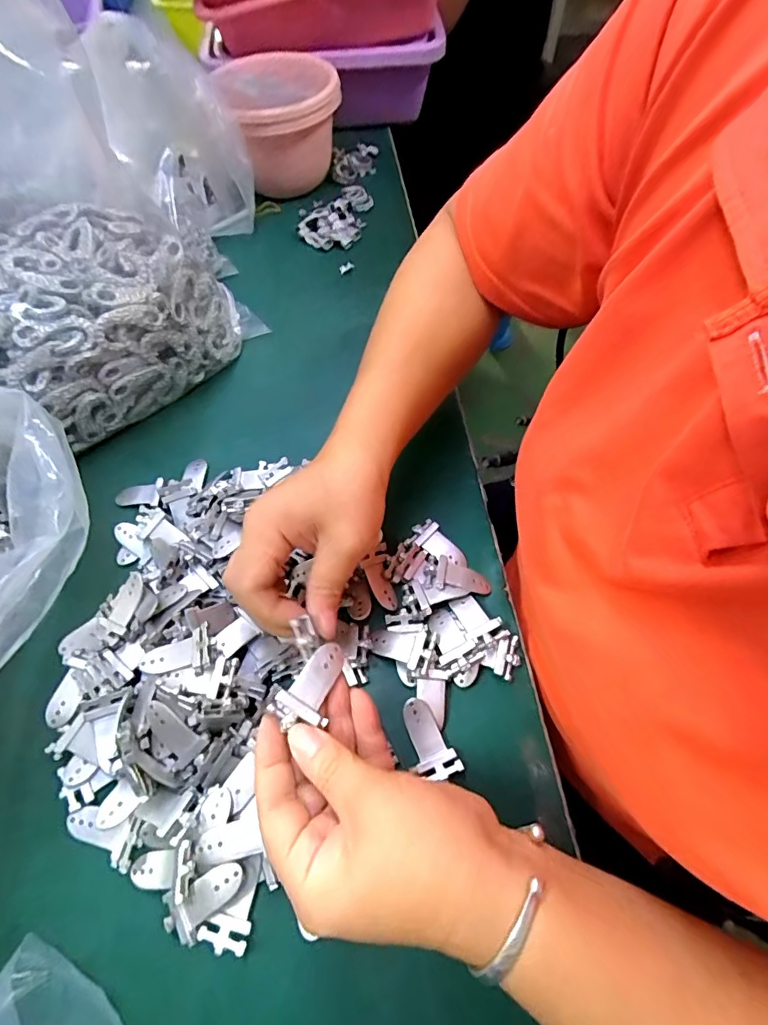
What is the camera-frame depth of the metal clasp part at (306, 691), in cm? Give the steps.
Edge pixels: (345, 659), (282, 729)
Actual size across the view ~ 4.7 cm
Size in pixels = sqrt((345 - 282)**2 + (729 - 659)**2) = 94 px
Focal length ~ 480 px
Depth = focal length * actual size / size in pixels = 480 * 4.7 / 94 = 24.0 cm
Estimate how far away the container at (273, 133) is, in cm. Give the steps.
Edge pixels: (277, 52), (277, 199)
Actual size across the view ~ 15.9 cm
Size in pixels = 199 - 52 = 147 px
Depth = focal length * actual size / size in pixels = 480 * 15.9 / 147 = 51.9 cm
